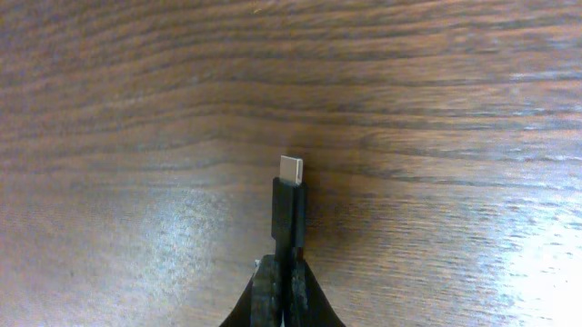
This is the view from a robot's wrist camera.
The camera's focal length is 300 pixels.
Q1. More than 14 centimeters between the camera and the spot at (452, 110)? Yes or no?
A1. No.

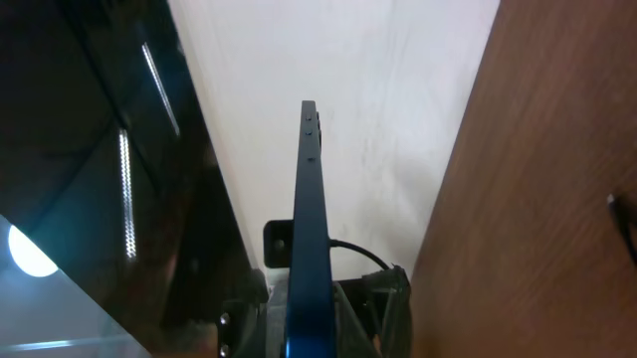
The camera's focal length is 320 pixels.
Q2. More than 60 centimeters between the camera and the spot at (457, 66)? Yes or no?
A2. No.

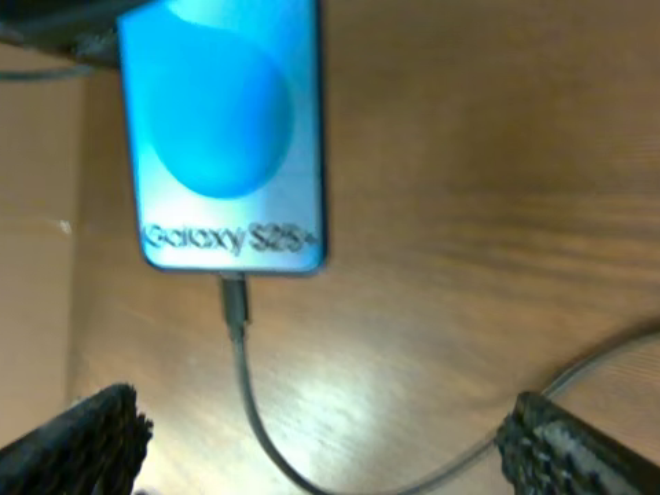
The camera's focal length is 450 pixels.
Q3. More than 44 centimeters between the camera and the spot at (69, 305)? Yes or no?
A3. Yes.

